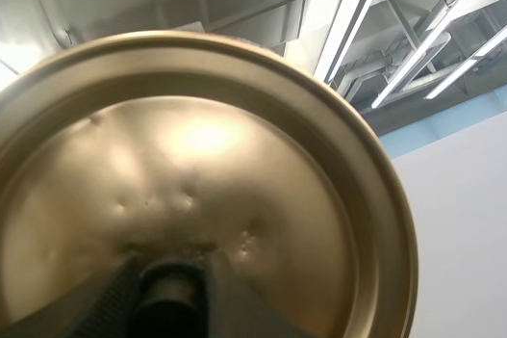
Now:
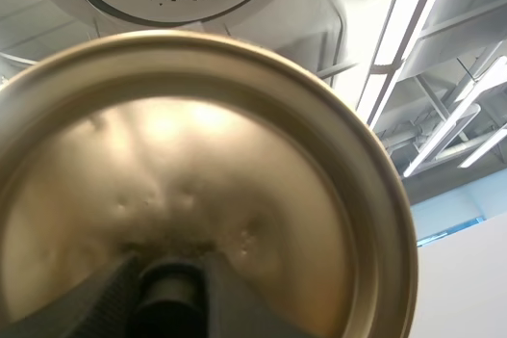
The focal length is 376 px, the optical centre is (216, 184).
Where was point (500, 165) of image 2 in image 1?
[463, 96]
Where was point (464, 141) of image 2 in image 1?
[431, 72]
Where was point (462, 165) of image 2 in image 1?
[428, 96]
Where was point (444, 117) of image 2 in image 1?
[415, 47]
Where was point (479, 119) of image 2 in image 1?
[448, 50]
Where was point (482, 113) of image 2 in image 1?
[451, 42]
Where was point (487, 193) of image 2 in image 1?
[448, 124]
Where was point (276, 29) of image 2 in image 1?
out of view
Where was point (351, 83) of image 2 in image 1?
[324, 5]
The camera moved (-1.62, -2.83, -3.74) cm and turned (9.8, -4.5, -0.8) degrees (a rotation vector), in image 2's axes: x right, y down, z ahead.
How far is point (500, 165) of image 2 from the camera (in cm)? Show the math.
In image 1: (463, 96)
Lens distortion: small
With the camera's turn undone = (463, 96) rotated by (-9.8, 4.5, 0.8) degrees = (502, 163)
Disparity in x = 502 - 500 = 2 px, too small to triangulate
Estimated depth: about 454.1 cm
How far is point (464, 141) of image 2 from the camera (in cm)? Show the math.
In image 1: (431, 72)
Lens distortion: small
With the camera's turn undone = (431, 72) rotated by (-9.8, 4.5, 0.8) degrees = (465, 139)
Disparity in y = 139 - 141 = -2 px, too small to triangulate
Estimated depth: about 431.6 cm
